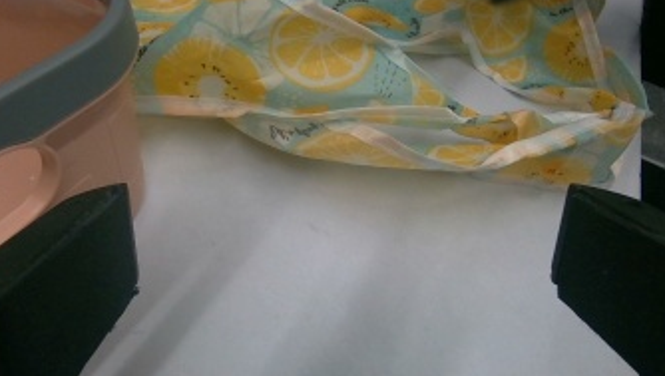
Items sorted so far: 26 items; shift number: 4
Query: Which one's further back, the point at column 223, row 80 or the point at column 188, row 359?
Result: point at column 223, row 80
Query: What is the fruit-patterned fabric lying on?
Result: It is lying on a flat white surface.
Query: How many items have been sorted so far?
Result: 26 items
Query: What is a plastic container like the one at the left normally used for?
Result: It is normally used for holding or storing things.
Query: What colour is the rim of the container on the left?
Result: Grey
